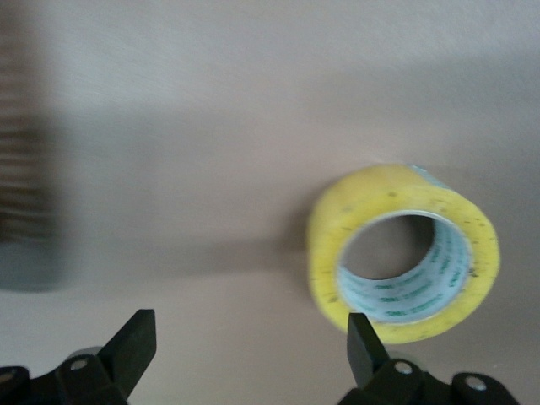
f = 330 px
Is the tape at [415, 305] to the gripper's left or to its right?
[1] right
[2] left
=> 1
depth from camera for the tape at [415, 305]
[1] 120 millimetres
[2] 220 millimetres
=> 2
